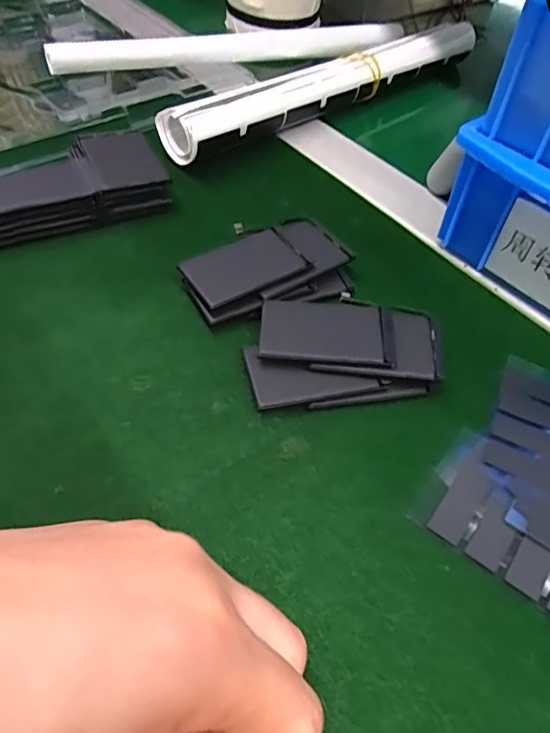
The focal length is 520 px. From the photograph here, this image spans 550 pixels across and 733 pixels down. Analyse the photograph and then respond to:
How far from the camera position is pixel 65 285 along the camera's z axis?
0.260 metres

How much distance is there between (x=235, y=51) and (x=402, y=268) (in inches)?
9.42

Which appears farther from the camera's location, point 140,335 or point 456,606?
point 140,335

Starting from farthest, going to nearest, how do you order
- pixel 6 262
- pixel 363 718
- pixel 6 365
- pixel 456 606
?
pixel 6 262
pixel 6 365
pixel 456 606
pixel 363 718

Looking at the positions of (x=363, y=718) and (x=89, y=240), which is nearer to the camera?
(x=363, y=718)

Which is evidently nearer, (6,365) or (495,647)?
(495,647)

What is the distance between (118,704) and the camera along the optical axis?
98 millimetres

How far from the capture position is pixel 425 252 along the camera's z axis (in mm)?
300

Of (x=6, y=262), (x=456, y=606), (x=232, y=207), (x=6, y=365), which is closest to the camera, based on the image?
(x=456, y=606)

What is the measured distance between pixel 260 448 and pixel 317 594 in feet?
0.193

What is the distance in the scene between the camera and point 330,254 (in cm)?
26.6

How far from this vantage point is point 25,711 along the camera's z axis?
0.093m

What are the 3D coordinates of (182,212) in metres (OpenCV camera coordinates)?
(-0.054, -0.089, 0.303)

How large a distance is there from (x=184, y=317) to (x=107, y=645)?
0.167 metres

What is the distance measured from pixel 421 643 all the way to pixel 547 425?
0.107 metres

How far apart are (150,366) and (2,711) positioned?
151 millimetres

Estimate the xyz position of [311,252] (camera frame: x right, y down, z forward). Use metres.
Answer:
(0.018, -0.058, 0.265)

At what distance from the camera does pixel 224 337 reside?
243 millimetres

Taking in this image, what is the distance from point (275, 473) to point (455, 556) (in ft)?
0.234

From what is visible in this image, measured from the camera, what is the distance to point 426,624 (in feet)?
0.566

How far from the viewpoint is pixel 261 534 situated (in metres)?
0.189

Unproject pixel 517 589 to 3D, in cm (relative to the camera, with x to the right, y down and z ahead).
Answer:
(8.4, 7.7, 18.1)

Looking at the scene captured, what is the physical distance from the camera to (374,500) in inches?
7.77
